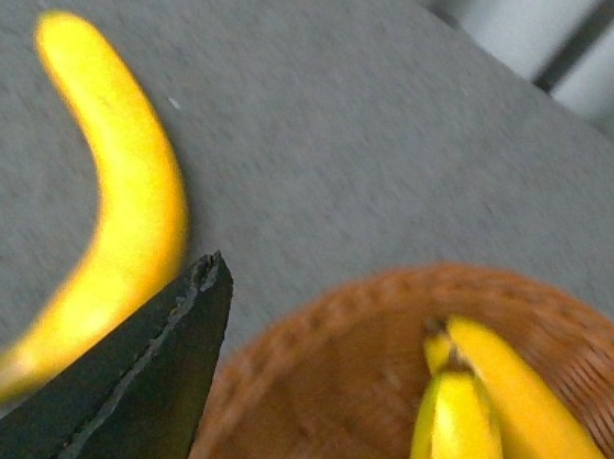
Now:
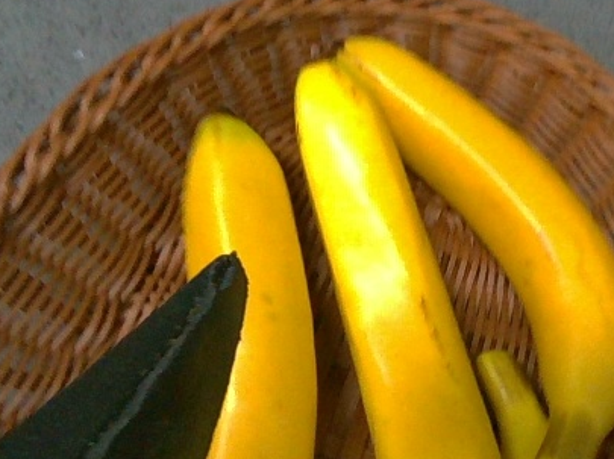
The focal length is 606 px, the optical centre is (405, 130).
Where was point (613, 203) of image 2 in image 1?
out of view
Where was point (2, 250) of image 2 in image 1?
out of view
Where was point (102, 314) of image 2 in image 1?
out of view
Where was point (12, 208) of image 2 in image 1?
out of view
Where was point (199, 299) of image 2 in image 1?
on the gripper
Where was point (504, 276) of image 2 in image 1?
out of view
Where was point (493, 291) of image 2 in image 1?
out of view
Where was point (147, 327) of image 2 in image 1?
on the gripper
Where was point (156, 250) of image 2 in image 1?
out of view
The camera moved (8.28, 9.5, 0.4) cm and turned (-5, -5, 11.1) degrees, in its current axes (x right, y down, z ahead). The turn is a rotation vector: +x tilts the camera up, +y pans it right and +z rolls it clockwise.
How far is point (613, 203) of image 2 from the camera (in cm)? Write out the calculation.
Same point in image 1: out of view, so can't triangulate
Depth ≈ 26.2 cm
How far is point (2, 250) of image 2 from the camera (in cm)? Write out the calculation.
Same point in image 1: out of view, so can't triangulate
Depth ≈ 19.0 cm
